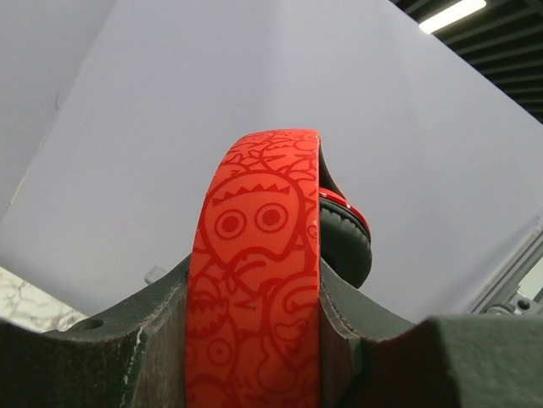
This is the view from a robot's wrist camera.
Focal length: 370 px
camera-nearest of the point at (389,377) and the point at (43,231) - The point at (389,377)
the point at (527,258) camera range - 31.9 inches
the point at (506,76) distance from viewpoint - 116.0 inches
which nearer the point at (121,373) vs the point at (355,151) - The point at (121,373)
